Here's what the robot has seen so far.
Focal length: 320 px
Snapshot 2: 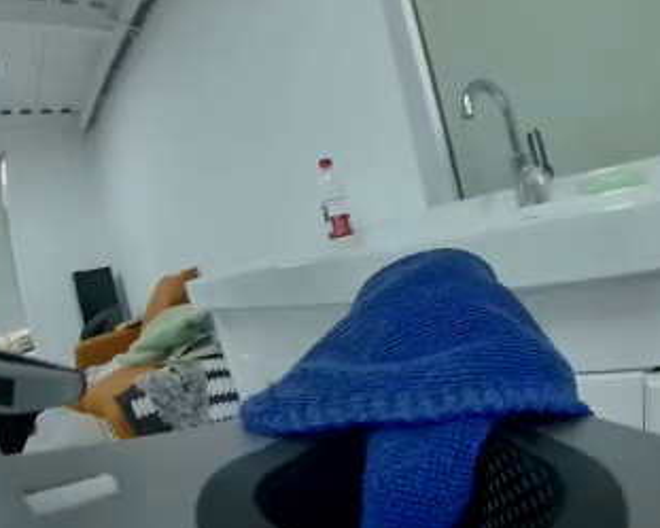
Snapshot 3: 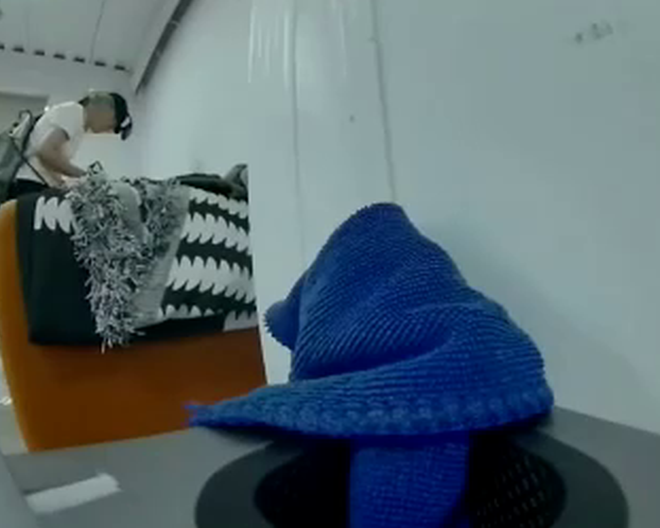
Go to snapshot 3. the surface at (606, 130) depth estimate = 0.059 meters
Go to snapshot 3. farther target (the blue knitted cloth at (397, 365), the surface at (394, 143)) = The surface at (394, 143)
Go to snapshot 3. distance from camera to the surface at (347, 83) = 0.127 meters
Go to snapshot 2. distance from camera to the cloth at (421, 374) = 0.071 meters
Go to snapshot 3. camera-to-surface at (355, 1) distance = 0.121 meters
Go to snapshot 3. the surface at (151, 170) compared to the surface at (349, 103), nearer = The surface at (349, 103)
